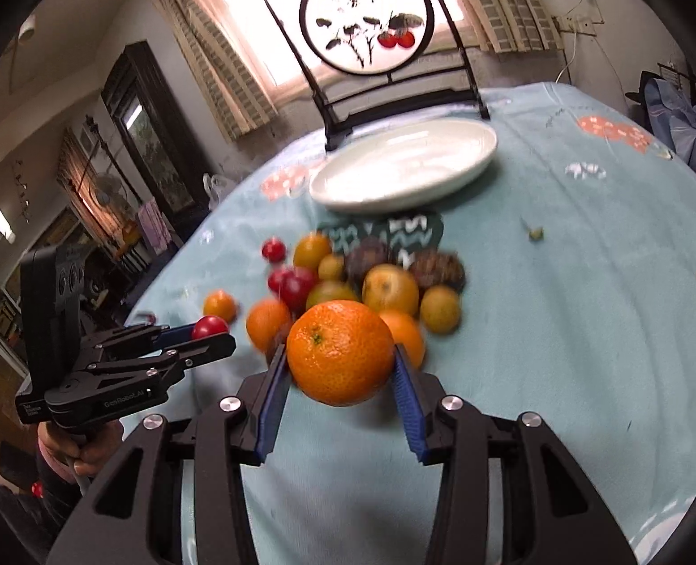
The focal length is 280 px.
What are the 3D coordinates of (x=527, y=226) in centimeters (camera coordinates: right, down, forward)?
(14.9, -4.6, 19.1)

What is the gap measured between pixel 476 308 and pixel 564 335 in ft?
0.206

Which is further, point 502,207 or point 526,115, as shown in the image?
point 526,115

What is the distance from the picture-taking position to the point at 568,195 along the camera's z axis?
186 mm

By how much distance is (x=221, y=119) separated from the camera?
108.6cm

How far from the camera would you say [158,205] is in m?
1.658

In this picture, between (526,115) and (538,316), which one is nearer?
(538,316)

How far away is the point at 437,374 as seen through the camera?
0.146 metres

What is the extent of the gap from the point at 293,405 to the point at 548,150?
379 mm

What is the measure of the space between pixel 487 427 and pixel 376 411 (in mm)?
92

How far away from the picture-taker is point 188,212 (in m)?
1.610

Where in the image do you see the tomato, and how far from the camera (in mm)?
(209, 326), 184 mm

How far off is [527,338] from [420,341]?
6.6 cm

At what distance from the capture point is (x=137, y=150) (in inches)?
52.40

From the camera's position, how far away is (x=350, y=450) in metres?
0.133

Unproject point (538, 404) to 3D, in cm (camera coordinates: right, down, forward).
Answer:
(9.7, 6.2, 10.5)

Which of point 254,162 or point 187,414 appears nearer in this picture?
point 187,414

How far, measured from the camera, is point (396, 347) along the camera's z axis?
0.117 metres
